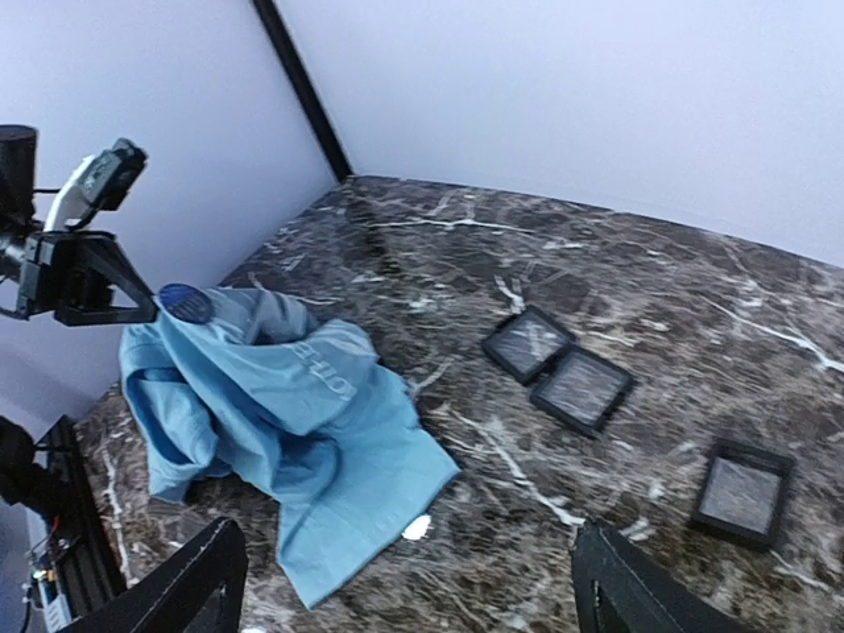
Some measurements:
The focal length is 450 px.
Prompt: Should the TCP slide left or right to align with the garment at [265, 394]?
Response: left

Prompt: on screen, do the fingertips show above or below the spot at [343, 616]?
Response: above

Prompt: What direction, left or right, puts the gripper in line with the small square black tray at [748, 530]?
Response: right

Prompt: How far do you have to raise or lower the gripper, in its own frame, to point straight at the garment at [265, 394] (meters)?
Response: down 0.101

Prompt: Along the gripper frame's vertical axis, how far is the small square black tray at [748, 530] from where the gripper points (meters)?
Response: down 0.132

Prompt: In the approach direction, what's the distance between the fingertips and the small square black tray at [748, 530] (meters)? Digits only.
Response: 0.073

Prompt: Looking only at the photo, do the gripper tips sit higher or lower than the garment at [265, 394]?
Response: lower

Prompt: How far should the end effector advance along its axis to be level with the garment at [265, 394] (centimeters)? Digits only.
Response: 20.0

